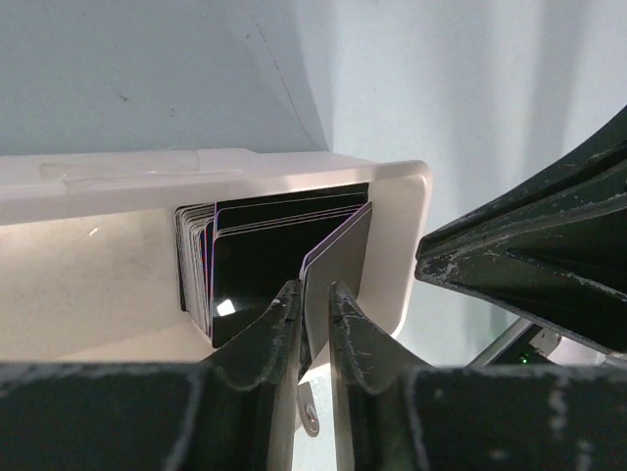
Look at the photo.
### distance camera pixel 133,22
about 15.6cm

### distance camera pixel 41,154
about 15.4cm

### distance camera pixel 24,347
about 17.4cm

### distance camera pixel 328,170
about 15.6cm

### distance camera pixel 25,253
about 16.2cm

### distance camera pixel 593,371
about 3.3cm

